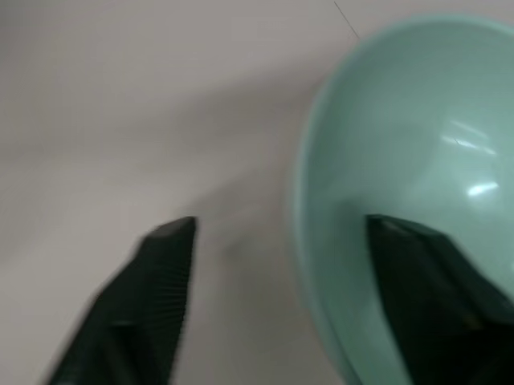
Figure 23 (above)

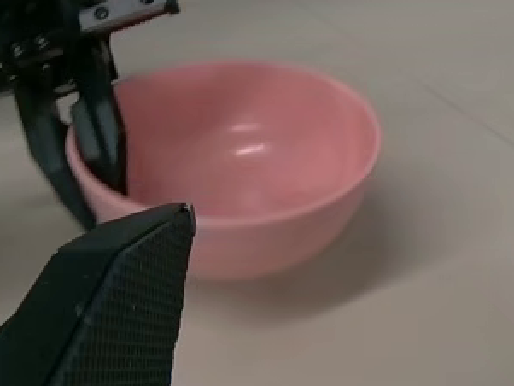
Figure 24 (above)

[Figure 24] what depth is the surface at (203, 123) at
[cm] 36.4
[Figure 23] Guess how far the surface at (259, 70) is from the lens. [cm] 13.5
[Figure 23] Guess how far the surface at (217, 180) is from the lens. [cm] 11.7
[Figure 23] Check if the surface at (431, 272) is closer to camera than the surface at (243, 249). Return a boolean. True
